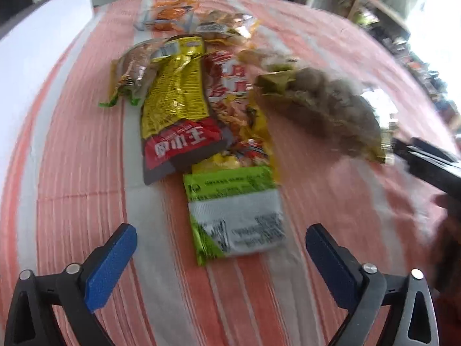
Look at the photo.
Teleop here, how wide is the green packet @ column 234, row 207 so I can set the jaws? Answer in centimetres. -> 5.3 centimetres
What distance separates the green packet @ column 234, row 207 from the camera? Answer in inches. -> 4.4 inches
